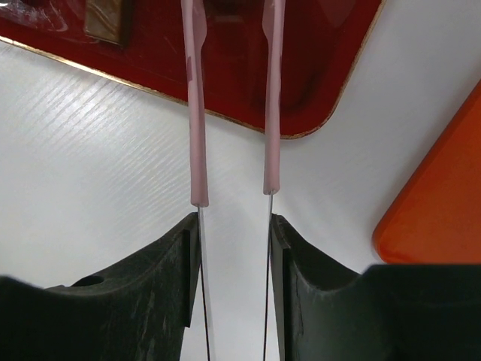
[request] Exercise: find the lateral displacement from the fingertips to the orange lid.
[reply] 7.4 inches right
[request] How much further along its pointing direction must the tool tip go to reach the level of the orange lid?
[reply] About 2.6 inches
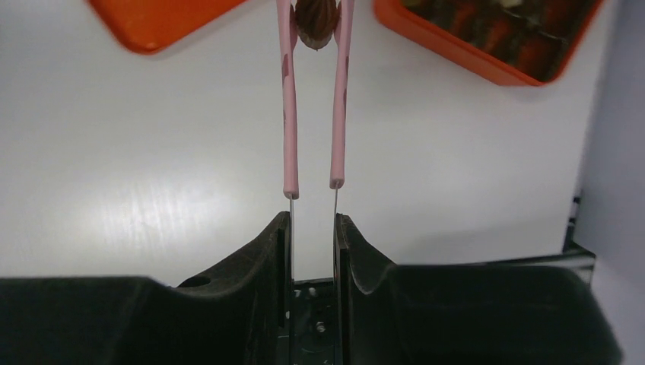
[request] Exercise: find the lateral displacement from the fingertips to the orange box at pixel (395, 15).
[reply] 2.4 inches right
[request] How much further along its pointing direction must the tool tip go to reach the level of the orange box at pixel (395, 15)?
[reply] About 8.1 inches
